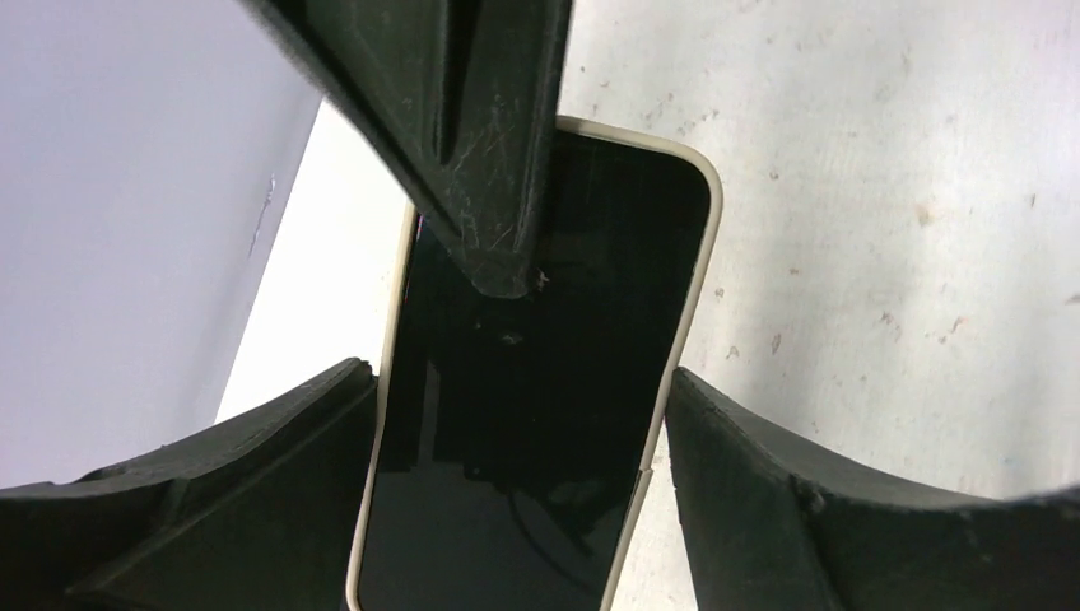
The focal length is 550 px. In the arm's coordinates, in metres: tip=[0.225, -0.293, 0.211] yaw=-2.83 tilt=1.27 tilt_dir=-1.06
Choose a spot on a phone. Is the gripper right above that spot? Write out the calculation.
Phone: at (526, 381)
Spot straight below the gripper: (518, 374)
Offset right in the image ~ 0.007 m
Offset up in the image ~ -0.003 m
Image right, in the arm's axes = (cos(yaw), sin(yaw)) = (cos(-2.83), sin(-2.83)) = (-0.952, -0.307)
Image up, in the arm's axes = (-sin(yaw), cos(yaw)) = (0.307, -0.952)
Move = offset right * image right + offset up * image up = 0.007 * (-0.952, -0.307) + (-0.003) * (0.307, -0.952) = (-0.008, 0.001) m
New position = tip + move = (0.225, -0.293) + (-0.008, 0.001) = (0.217, -0.292) m
Distance to move = sqrt((-0.008)**2 + 0.001**2) = 0.008 m
Lined up (within 0.02 m)? 0.008 < 0.02, so yes
